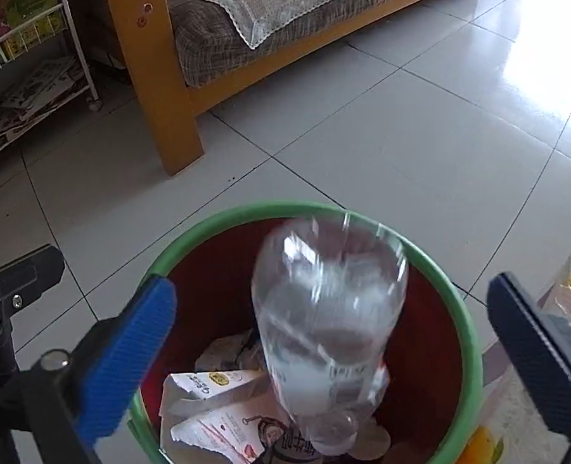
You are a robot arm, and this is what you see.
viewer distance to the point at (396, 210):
88.5 centimeters.
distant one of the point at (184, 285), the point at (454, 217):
The point at (454, 217).
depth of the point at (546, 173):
90.2 centimeters.
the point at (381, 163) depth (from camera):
97.4 centimeters.
